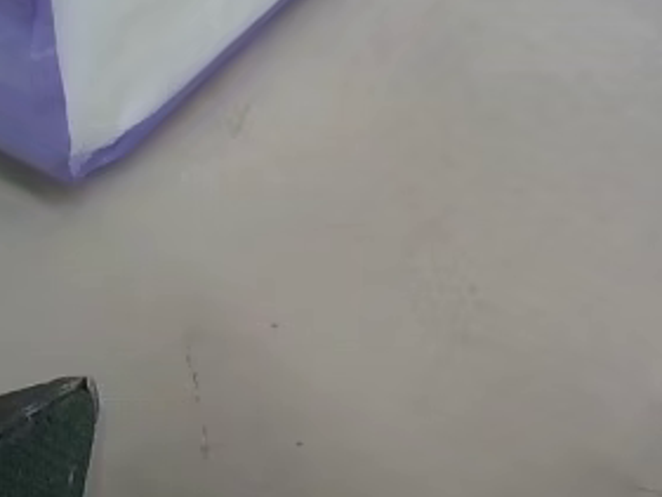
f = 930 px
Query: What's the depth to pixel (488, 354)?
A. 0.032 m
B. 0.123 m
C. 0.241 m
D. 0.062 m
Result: B
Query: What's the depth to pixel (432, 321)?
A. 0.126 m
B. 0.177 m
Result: A
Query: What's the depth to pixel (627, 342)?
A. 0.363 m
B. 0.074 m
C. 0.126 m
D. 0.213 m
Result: C
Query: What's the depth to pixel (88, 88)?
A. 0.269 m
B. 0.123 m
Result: B
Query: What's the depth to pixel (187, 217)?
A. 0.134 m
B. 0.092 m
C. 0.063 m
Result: A
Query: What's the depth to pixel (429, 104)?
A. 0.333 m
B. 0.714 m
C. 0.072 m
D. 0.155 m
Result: D
